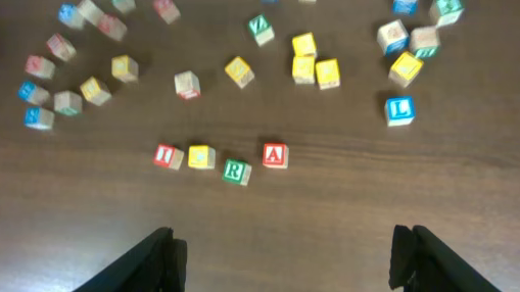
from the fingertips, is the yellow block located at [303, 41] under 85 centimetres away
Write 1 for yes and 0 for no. 1
